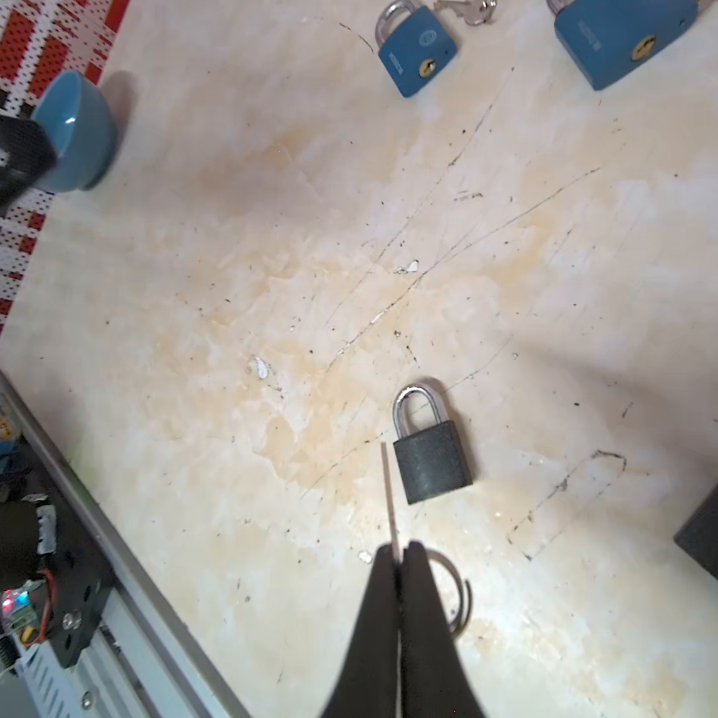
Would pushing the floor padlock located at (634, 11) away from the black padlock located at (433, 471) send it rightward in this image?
yes
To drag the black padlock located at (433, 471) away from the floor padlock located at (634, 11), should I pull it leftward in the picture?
yes
